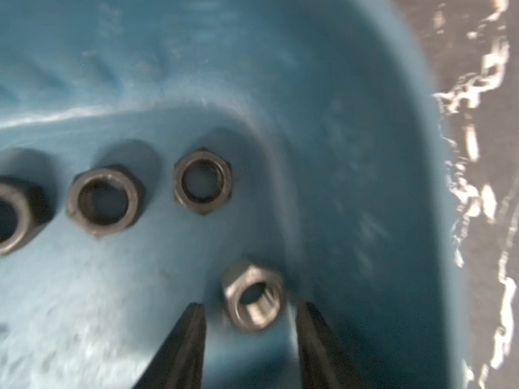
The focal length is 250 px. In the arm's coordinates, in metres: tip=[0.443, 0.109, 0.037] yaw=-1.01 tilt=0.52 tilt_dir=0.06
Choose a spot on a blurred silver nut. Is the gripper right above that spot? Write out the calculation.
Blurred silver nut: pixel (253, 299)
Where the gripper would land: (248, 303)
Offset right in the picture ≈ 0.003 m
Offset up in the picture ≈ -0.001 m
Picture right, in the arm's axes = (cos(yaw), sin(yaw)) = (cos(-1.01), sin(-1.01)) = (0.532, -0.847)
Picture up, in the arm's axes = (-sin(yaw), cos(yaw)) = (0.847, 0.532)
Move = offset right × picture right + offset up × picture up = 0.003 × (0.532, -0.847) + (-0.001) × (0.847, 0.532) = (0.001, -0.003) m
Target = tip + move = (0.443, 0.109) + (0.001, -0.003) = (0.444, 0.106) m
Length of the move = √(0.001² + (-0.003)²) = 0.003 m
Lined up (within 0.02 m)? 0.003 < 0.02, so yes
